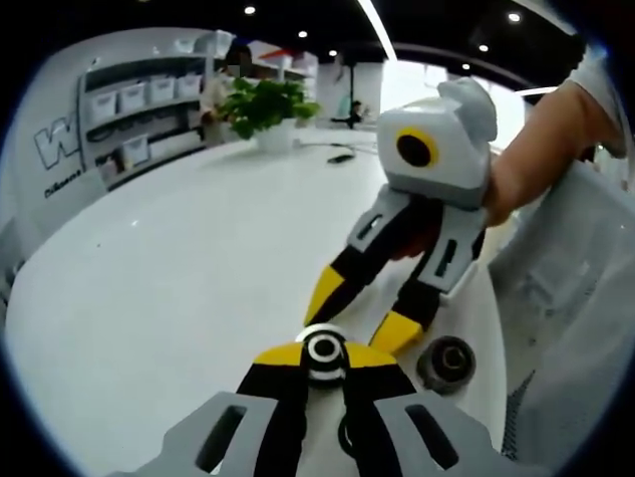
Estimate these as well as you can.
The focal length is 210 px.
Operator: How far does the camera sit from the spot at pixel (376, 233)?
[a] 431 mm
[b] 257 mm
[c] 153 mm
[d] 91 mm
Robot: c
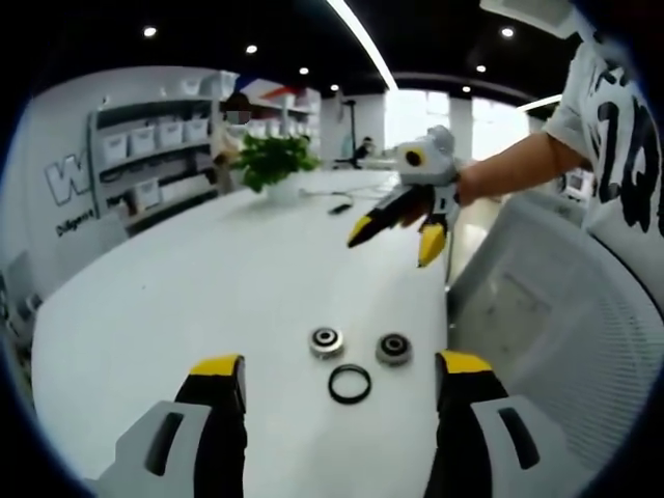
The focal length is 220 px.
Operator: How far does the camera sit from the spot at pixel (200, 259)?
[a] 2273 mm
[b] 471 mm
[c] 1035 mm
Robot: b
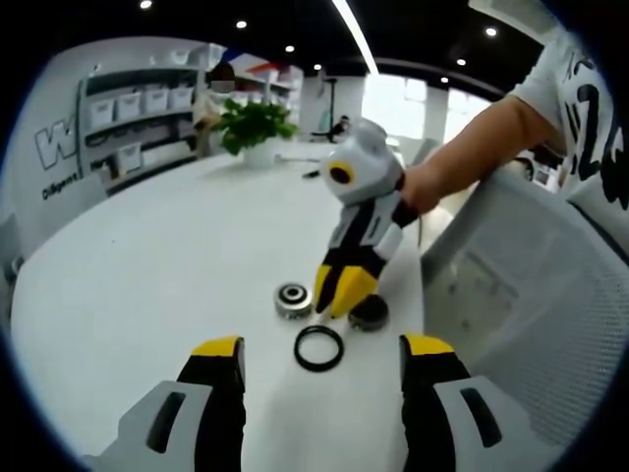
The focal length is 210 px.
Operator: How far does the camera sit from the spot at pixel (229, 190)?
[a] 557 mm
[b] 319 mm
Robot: a
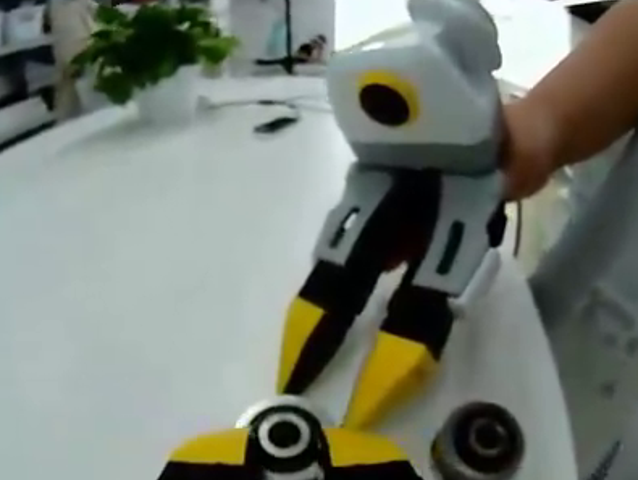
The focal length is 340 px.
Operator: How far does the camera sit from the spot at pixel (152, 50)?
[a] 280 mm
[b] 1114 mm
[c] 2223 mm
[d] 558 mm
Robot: d
